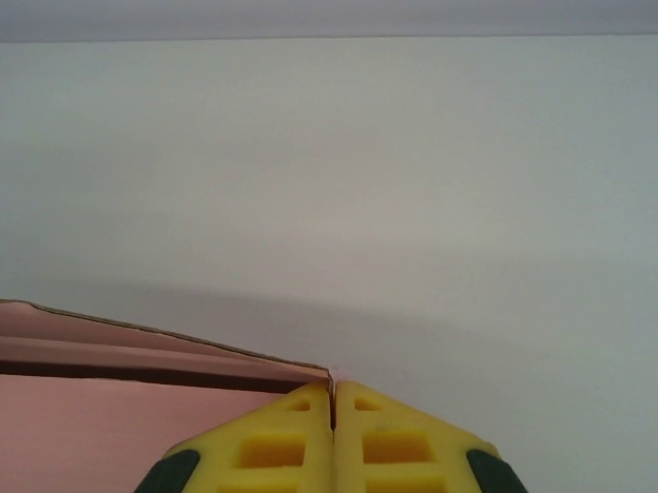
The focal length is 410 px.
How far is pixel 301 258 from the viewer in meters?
0.27

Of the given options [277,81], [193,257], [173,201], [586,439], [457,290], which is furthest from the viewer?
[277,81]

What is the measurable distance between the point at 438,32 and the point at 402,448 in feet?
1.72

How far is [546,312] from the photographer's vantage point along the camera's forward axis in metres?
0.23

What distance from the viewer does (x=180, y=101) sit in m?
0.42

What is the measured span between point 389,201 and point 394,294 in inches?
3.21

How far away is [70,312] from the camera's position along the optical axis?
0.854 feet

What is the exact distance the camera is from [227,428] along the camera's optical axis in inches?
2.81

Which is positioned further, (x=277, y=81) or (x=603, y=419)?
(x=277, y=81)

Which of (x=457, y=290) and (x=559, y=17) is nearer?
(x=457, y=290)

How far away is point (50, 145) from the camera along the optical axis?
15.43 inches

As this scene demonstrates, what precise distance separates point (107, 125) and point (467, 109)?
13.73 inches

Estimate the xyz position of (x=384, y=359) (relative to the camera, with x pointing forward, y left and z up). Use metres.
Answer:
(0.223, -0.030, -0.061)

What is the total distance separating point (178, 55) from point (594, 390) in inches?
20.89

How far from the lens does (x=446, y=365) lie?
0.22m

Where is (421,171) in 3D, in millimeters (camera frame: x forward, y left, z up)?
(322, -72, 59)

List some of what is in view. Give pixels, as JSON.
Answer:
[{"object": "paper box", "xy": [116, 415]}]

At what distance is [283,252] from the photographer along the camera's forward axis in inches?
10.98
